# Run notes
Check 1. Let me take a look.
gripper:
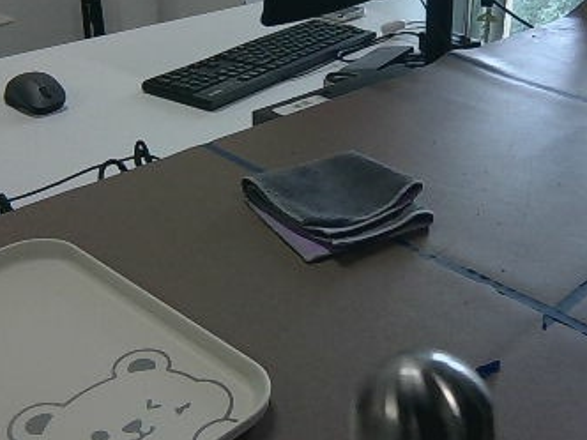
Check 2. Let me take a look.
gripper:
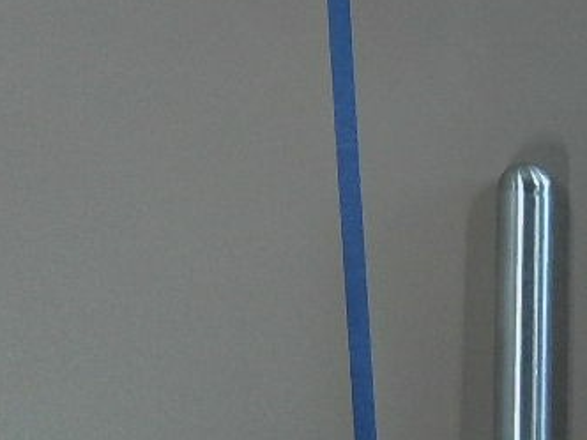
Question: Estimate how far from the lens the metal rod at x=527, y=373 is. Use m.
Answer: 0.362

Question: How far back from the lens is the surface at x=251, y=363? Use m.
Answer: 0.377

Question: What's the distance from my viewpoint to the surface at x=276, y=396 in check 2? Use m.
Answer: 0.378

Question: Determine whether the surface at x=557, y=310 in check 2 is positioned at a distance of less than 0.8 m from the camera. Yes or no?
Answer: yes

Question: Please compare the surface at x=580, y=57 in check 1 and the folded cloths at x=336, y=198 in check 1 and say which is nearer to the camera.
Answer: folded cloths at x=336, y=198 in check 1

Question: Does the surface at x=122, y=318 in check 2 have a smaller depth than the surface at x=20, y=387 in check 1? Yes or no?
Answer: yes

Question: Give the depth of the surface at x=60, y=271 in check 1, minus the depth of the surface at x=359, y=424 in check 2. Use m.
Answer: 0.247

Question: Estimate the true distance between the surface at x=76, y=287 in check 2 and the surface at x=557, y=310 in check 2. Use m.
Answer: 0.215

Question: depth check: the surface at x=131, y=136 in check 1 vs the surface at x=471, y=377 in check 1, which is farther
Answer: surface at x=131, y=136 in check 1

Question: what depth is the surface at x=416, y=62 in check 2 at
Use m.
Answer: 0.359

